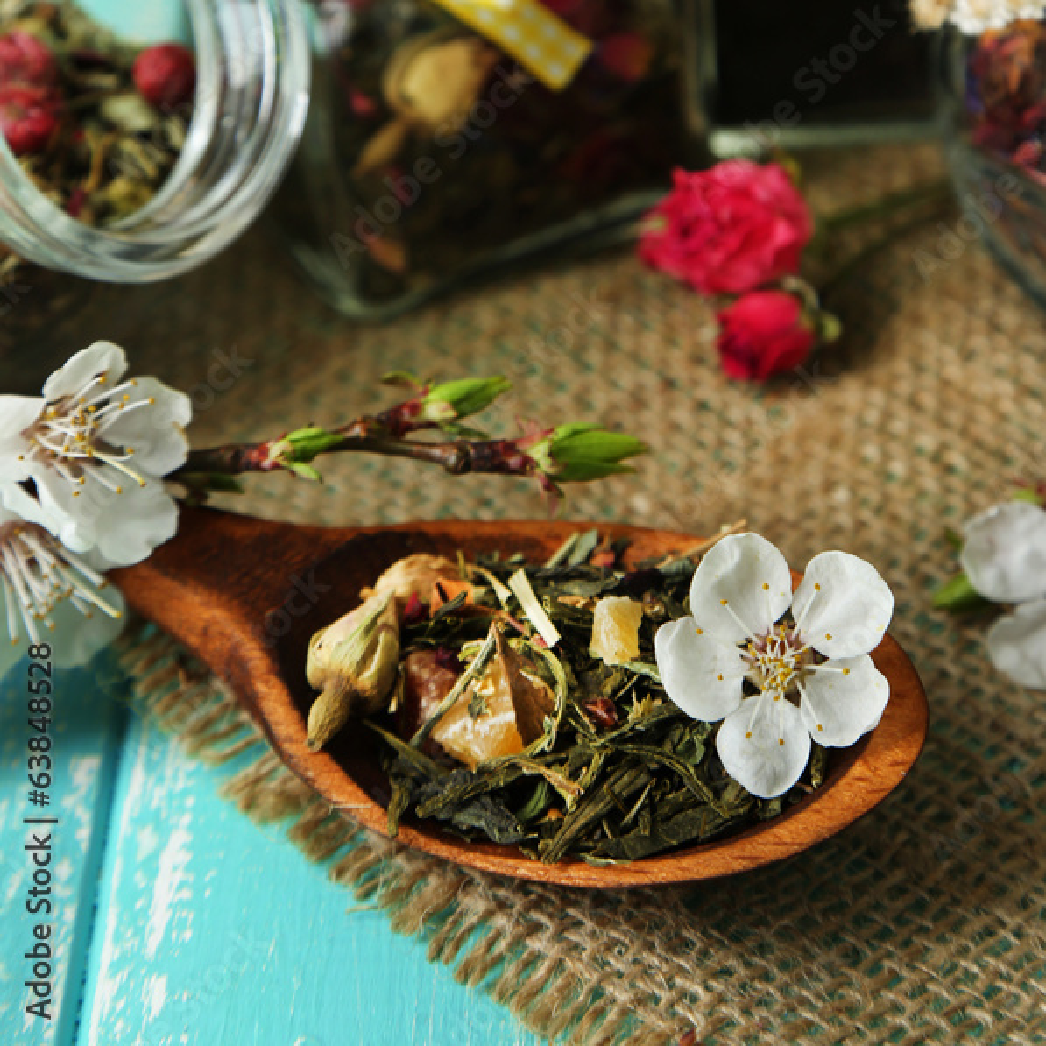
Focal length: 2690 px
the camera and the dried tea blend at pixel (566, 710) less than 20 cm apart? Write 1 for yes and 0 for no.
0
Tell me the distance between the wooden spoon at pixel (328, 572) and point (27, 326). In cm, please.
6.0 cm
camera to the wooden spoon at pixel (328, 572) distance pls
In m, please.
0.334 m
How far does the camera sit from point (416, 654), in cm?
32.0 cm
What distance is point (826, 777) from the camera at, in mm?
310 mm
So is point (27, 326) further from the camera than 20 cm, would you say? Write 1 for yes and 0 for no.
1
